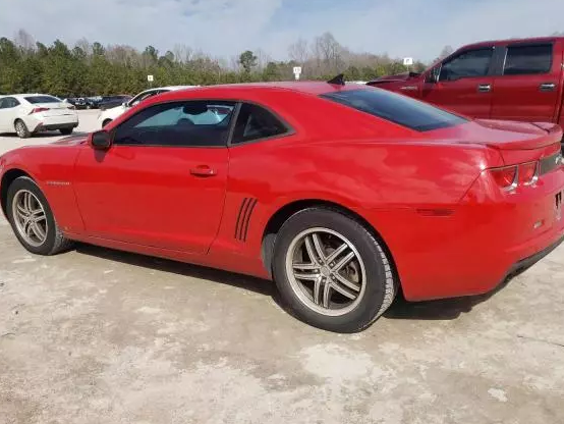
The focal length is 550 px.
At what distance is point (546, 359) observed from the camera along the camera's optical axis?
108 inches

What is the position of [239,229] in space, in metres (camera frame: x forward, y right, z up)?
(3.34, -0.25, -0.11)

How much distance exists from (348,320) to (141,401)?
1.16 metres

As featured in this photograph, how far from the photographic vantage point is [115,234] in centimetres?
400

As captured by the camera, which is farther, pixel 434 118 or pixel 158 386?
pixel 434 118

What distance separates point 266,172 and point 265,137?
253 mm

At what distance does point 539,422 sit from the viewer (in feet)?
7.42

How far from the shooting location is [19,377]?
109 inches

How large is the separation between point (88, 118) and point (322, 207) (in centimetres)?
2557

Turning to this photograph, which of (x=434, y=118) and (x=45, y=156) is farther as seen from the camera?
(x=45, y=156)

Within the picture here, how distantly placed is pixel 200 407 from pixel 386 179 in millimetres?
1405

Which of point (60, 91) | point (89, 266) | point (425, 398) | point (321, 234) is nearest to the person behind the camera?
point (425, 398)

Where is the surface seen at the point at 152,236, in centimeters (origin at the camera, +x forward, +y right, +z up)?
(376, -88, -17)

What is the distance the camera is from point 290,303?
324 cm

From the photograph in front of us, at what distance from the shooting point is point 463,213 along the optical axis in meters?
2.65

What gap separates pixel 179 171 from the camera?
138 inches

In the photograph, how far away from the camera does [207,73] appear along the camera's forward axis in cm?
5849

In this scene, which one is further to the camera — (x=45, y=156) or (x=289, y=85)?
(x=45, y=156)

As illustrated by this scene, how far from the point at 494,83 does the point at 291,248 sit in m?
6.74

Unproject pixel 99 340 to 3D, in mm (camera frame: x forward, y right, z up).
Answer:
(3130, -1032, -727)

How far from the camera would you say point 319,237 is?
3108mm

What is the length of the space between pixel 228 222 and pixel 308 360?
99 cm

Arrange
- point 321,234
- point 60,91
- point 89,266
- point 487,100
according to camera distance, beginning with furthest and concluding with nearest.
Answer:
1. point 60,91
2. point 487,100
3. point 89,266
4. point 321,234
